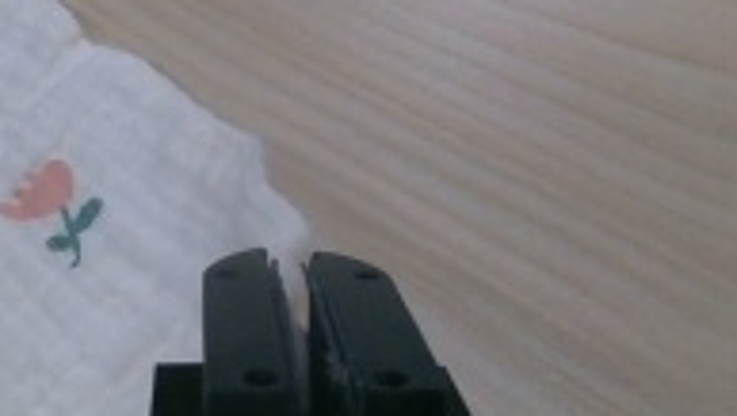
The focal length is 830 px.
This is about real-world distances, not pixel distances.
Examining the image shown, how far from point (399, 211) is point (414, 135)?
1.9 cm

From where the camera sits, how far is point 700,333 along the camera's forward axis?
13.9cm

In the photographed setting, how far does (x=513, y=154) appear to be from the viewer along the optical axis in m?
0.165

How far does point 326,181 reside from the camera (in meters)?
0.165

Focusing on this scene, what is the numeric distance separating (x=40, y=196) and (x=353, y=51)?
75 millimetres

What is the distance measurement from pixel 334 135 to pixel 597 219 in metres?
0.053

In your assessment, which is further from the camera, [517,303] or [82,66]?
[82,66]

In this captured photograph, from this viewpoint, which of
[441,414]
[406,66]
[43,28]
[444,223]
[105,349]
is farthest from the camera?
[43,28]

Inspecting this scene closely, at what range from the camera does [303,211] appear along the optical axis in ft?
0.528

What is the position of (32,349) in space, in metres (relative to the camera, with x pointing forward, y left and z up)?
(0.140, 0.060, -0.025)

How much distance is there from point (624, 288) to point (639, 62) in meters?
0.053

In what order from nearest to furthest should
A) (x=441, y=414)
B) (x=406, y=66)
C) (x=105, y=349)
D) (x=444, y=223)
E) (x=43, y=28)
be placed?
(x=441, y=414) → (x=105, y=349) → (x=444, y=223) → (x=406, y=66) → (x=43, y=28)

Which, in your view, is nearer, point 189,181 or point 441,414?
point 441,414

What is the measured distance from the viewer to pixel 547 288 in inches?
5.76

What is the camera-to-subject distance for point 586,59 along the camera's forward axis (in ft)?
0.584

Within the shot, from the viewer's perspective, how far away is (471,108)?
0.568ft

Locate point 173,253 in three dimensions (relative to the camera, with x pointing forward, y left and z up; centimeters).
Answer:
(15.2, 3.7, -0.9)

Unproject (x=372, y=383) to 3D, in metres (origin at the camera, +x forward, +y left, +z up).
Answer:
(0.074, 0.000, -0.016)

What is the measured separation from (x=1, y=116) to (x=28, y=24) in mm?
33

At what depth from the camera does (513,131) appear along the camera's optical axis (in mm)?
168

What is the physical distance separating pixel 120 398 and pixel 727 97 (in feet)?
0.402

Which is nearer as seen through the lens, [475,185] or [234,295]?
[234,295]

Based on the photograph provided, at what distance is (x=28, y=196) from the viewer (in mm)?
169
